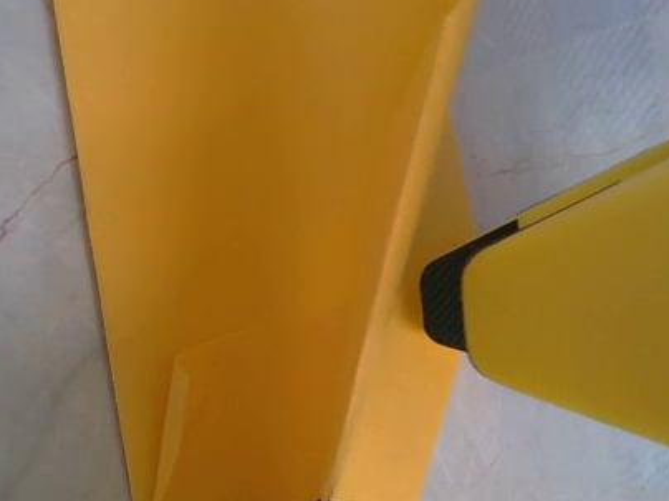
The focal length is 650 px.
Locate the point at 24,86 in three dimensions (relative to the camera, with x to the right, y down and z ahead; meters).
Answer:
(-0.037, -0.019, 0.078)

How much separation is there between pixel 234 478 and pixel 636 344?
0.190 feet

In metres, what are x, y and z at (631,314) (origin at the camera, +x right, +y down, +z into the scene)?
(0.029, 0.006, 0.064)

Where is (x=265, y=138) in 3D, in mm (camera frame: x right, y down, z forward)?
(-11, -18, 105)

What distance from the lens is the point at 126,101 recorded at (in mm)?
87

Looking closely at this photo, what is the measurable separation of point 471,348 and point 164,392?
41mm

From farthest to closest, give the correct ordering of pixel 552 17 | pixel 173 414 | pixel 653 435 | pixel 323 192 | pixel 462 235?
pixel 552 17, pixel 462 235, pixel 323 192, pixel 173 414, pixel 653 435

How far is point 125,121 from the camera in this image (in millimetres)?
87

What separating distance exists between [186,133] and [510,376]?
55 mm

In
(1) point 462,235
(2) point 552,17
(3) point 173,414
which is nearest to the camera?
(3) point 173,414

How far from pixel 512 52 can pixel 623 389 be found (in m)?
0.137

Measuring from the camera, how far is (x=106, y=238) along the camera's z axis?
83 mm

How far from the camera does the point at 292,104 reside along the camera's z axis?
11.1cm

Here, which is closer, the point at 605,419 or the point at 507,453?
the point at 605,419

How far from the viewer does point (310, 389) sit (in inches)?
4.20

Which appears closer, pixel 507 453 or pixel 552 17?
pixel 507 453

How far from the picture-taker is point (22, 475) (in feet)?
0.234

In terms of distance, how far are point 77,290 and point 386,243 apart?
0.063 meters

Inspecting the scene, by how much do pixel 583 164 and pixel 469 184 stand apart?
78 mm

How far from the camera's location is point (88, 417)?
78mm

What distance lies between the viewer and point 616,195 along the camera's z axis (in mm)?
65

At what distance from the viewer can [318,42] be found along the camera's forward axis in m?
0.118

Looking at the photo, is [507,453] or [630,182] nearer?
[630,182]
